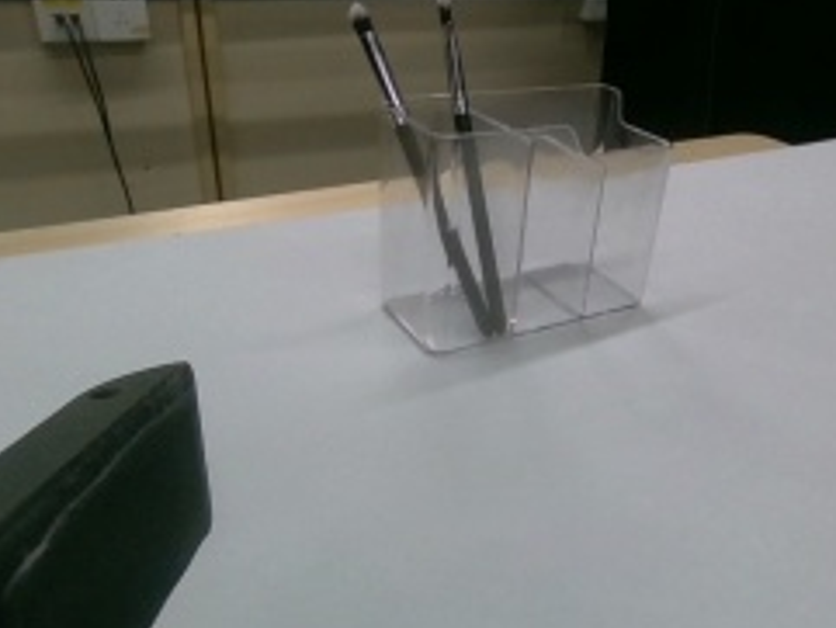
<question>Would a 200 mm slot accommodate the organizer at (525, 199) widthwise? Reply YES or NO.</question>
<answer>YES</answer>
